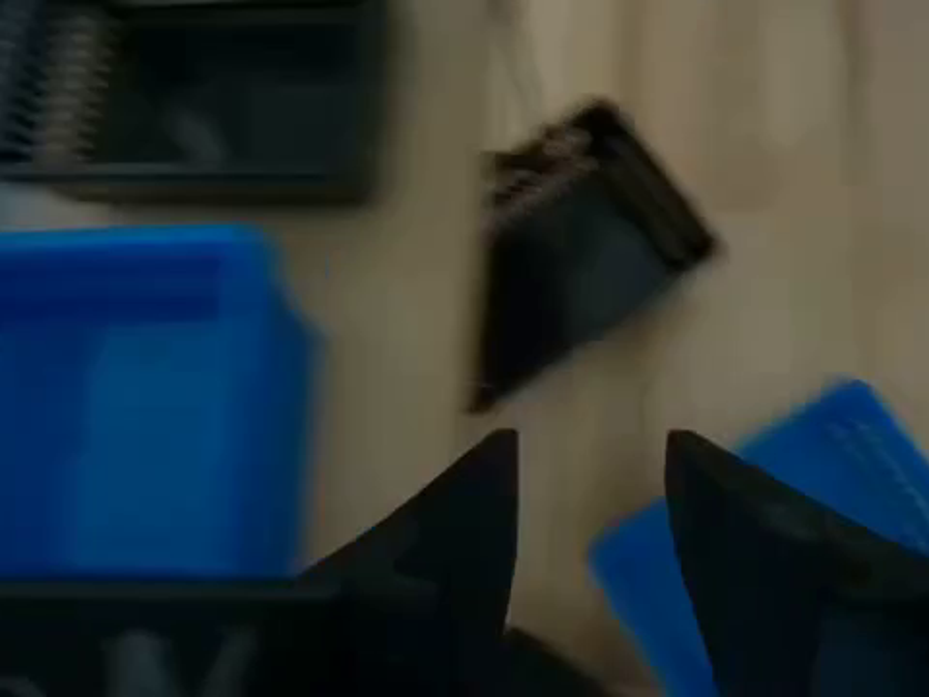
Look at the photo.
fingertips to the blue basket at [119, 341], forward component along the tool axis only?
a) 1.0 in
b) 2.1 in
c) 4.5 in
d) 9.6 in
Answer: c
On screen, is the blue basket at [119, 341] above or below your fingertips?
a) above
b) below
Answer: a
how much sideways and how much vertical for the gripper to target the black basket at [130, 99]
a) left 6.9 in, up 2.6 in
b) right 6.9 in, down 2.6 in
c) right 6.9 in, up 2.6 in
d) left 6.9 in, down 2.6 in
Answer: a
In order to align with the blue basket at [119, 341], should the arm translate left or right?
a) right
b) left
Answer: b
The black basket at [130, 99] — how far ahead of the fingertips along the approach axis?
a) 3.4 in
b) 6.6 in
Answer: b
